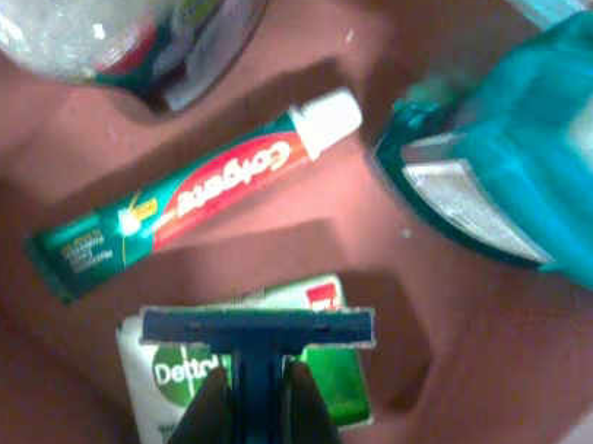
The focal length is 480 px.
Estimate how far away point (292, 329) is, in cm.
8.4
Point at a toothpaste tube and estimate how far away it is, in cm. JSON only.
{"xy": [82, 251], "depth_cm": 19.5}
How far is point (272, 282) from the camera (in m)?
0.203
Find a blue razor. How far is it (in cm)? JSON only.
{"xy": [260, 335], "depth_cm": 8.5}
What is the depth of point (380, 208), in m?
0.197
